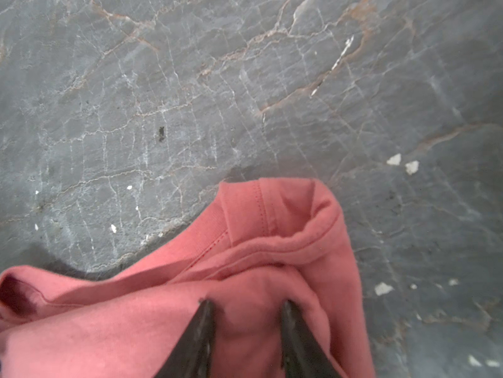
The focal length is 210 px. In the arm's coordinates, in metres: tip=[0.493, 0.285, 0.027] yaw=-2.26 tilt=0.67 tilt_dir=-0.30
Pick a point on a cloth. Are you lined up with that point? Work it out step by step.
Cloth: pixel (55, 317)
Going straight down, the gripper lands at: (246, 309)
Error right in the image ≈ -0.114 m
Error up in the image ≈ -0.015 m
Image right, in the arm's axes = (cos(yaw), sin(yaw)) = (cos(-2.26), sin(-2.26)) = (-0.636, -0.772)
Image up, in the arm's axes = (-sin(yaw), cos(yaw)) = (0.772, -0.636)
Move = error right · image right + error up · image up = -0.114 · (-0.636, -0.772) + (-0.015) · (0.772, -0.636) = (0.061, 0.098) m
New position = tip + move = (0.493, 0.285) + (0.061, 0.098) = (0.554, 0.383) m
Distance to move = √(0.061² + 0.098²) = 0.115 m
Lined up (within 0.02 m)? 0.115 ≥ 0.02, so no
